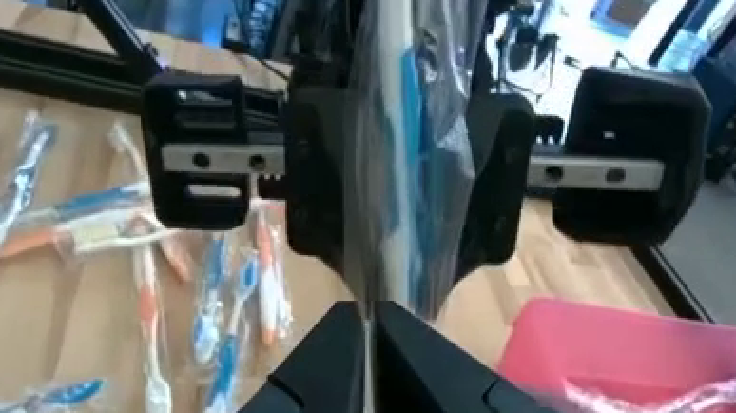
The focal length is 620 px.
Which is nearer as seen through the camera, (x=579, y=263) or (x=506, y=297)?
(x=506, y=297)

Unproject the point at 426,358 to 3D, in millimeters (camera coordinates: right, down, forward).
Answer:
(8, 20, 81)

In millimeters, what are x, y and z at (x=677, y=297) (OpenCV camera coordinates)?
(299, 89, 619)

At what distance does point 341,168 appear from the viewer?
0.644ft

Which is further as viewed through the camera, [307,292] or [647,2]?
[647,2]

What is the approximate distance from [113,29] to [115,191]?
0.496 feet

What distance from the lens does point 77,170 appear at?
0.466 meters

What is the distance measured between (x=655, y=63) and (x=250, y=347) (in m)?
4.284

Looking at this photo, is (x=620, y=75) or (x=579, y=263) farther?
(x=579, y=263)

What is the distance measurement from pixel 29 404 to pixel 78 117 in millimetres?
297

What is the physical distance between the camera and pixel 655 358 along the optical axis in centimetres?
48.2

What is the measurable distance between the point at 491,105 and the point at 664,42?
440.6 centimetres

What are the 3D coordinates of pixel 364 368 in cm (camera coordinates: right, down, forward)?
(-0.1, 2.3, 8.9)

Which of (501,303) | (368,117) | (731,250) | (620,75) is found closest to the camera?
(368,117)

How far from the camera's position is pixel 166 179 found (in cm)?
22.5

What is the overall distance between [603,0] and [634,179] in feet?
15.621

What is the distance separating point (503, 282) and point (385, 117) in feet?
1.498

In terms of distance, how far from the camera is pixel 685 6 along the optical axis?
3.903 m

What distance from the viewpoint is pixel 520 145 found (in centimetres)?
19.5

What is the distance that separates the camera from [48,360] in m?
0.332

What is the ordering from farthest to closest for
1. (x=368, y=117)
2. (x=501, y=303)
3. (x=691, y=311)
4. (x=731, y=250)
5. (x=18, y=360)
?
(x=731, y=250) → (x=691, y=311) → (x=501, y=303) → (x=18, y=360) → (x=368, y=117)

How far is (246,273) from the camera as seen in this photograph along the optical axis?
43.8 cm

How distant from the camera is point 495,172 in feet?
0.651
